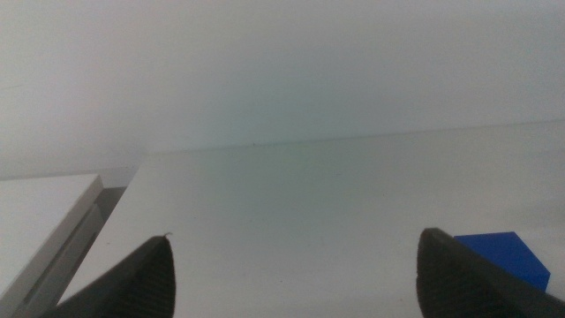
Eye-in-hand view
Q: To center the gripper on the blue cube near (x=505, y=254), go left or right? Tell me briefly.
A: To center on the blue cube near (x=505, y=254), the arm must translate right.
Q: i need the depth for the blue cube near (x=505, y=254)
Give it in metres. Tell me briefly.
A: The blue cube near (x=505, y=254) has a depth from the camera of 0.303m.
